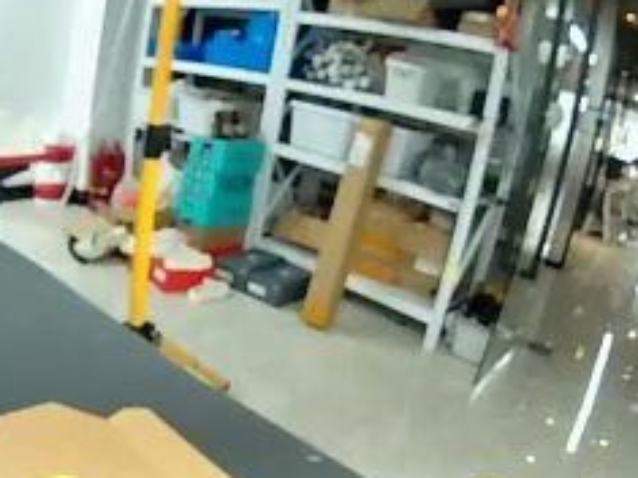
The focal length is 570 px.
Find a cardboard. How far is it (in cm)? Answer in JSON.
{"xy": [367, 156], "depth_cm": 245.4}
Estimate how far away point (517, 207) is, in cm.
270.5
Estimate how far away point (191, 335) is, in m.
2.326
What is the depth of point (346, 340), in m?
2.532
